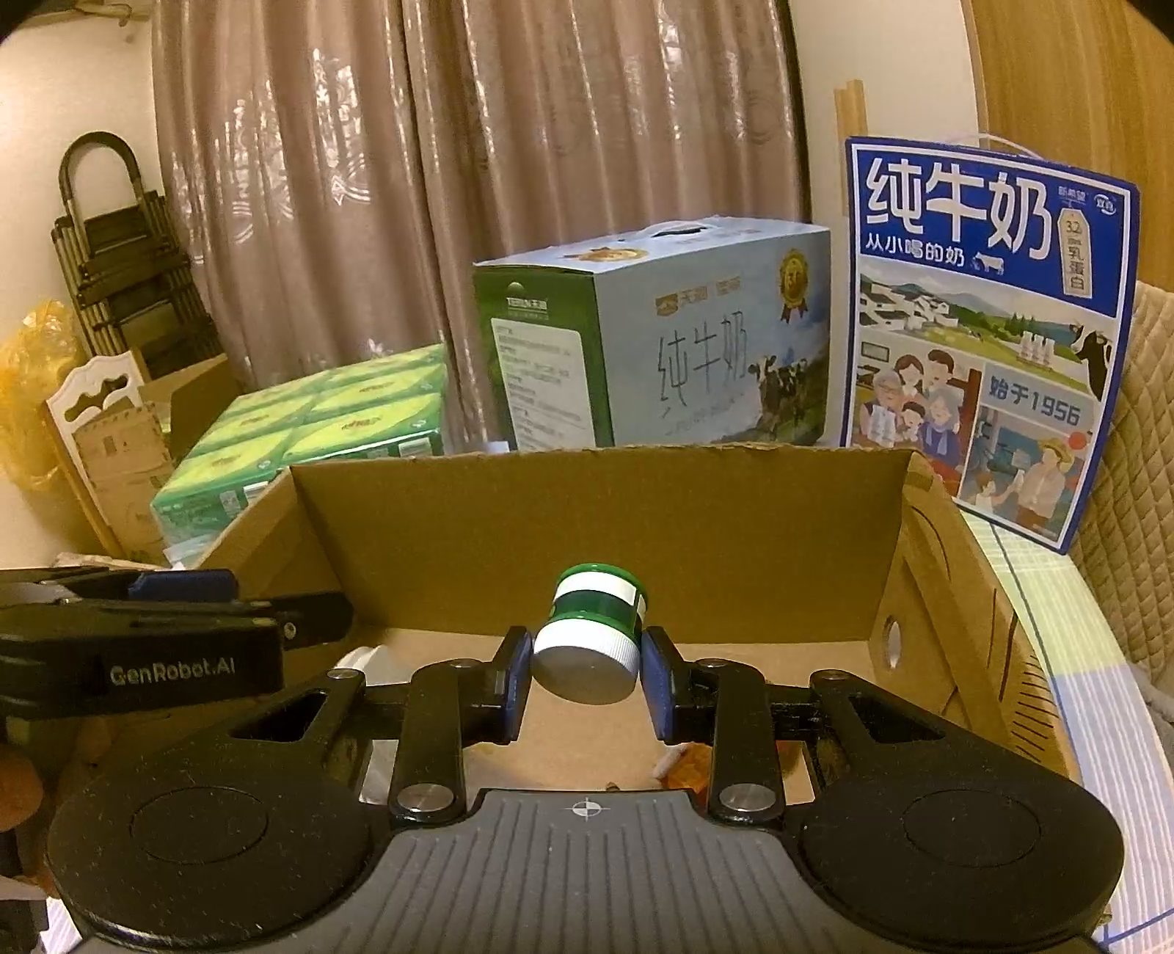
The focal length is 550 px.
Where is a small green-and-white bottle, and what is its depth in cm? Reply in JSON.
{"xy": [588, 641], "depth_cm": 13.0}
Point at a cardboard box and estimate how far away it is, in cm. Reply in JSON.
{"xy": [670, 332], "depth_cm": 30.6}
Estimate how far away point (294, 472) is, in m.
0.286
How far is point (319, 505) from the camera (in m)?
0.293
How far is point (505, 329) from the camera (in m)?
0.339
